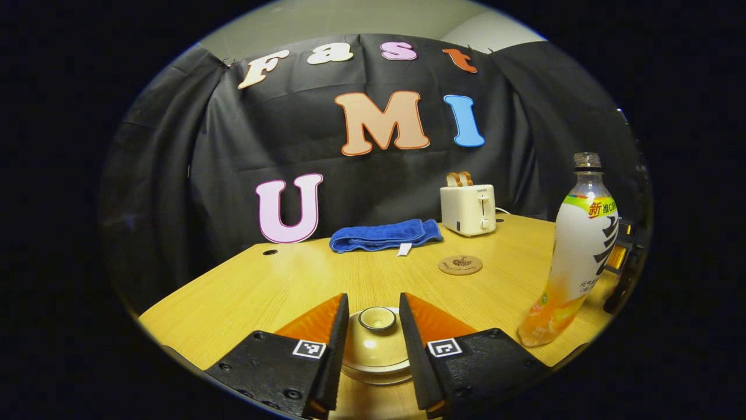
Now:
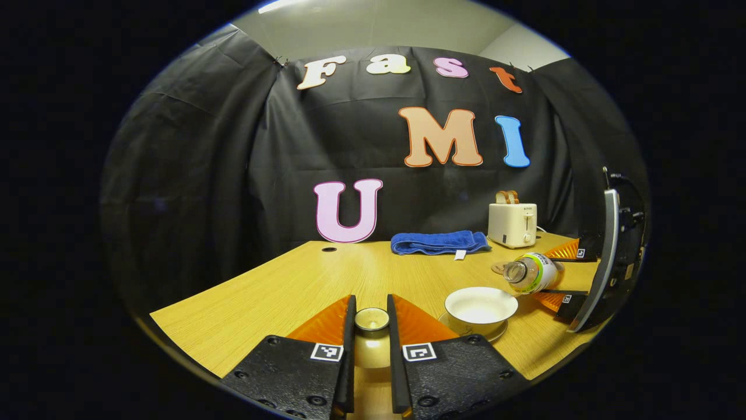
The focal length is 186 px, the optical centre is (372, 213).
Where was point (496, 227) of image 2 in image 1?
[449, 214]
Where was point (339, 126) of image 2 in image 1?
[275, 121]
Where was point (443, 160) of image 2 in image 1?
[384, 145]
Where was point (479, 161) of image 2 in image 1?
[425, 143]
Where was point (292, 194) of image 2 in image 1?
[235, 197]
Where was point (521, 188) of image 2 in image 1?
[477, 168]
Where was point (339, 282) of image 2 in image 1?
[264, 290]
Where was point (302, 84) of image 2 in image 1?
[243, 83]
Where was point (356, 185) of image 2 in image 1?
[297, 182]
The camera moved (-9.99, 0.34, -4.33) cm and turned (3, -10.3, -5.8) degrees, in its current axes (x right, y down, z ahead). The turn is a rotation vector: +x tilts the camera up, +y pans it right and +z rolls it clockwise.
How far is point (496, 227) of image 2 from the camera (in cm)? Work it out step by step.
Same point in image 1: (449, 214)
Lens distortion: too large to triangulate
Estimated depth ~ 58.3 cm
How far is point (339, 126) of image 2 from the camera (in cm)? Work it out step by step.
Same point in image 1: (275, 121)
Lens distortion: too large to triangulate
Estimated depth ~ 77.2 cm
